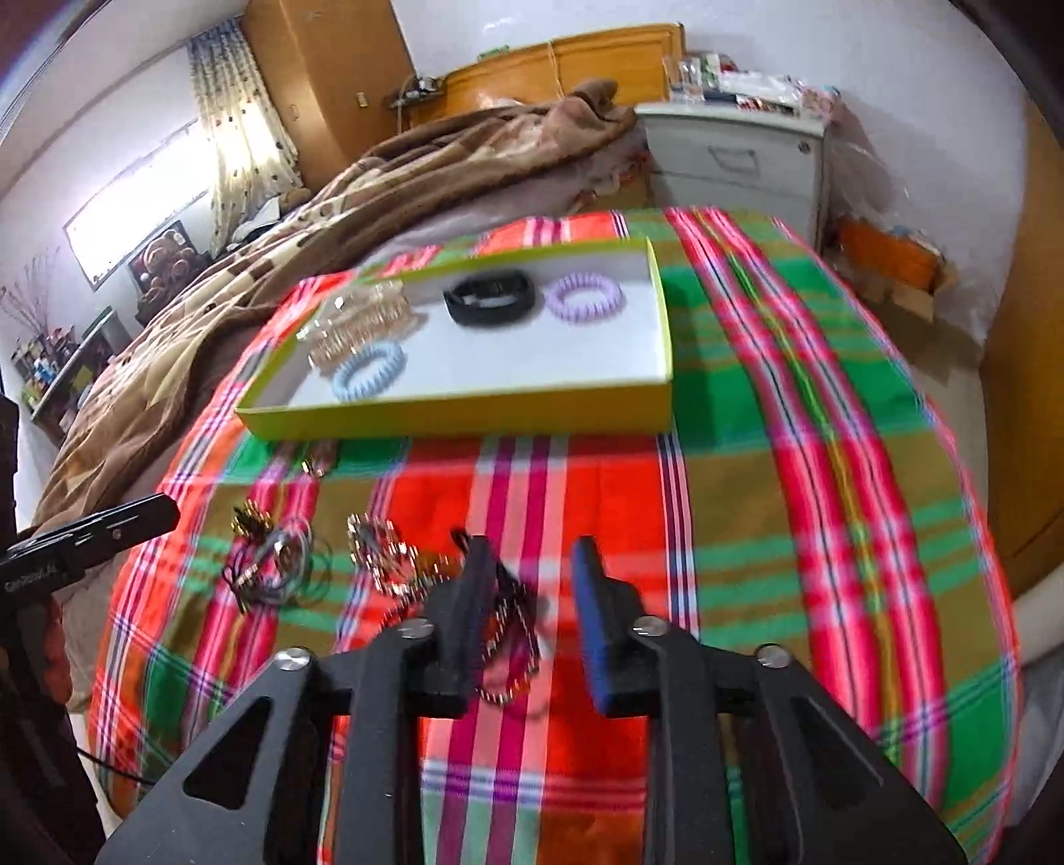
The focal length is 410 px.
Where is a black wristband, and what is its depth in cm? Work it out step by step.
Location: (497, 299)
Edges: (446, 307), (535, 293)
Size in the image = √((535 - 446)² + (307 - 293)²) = 90 px
Real size ≈ 6.2 cm
Distance = focal length × real size / size in the image = 410 × 6.2 / 90 = 28.2 cm
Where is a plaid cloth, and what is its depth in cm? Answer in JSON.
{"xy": [803, 509], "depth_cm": 14.2}
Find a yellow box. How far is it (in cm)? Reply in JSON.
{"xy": [556, 370], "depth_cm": 22.4}
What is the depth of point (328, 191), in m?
1.071
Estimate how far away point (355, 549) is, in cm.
17.8
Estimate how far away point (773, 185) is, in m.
0.579
